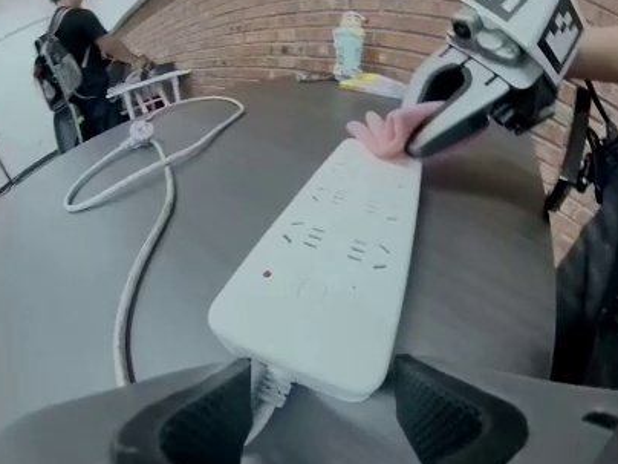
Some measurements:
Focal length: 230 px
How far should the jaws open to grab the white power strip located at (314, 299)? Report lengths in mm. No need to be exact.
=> 82
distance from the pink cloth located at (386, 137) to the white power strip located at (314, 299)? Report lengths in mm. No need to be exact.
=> 163
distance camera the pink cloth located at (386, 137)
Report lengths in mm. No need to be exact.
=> 194
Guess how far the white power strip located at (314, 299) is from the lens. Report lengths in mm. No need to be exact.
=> 106
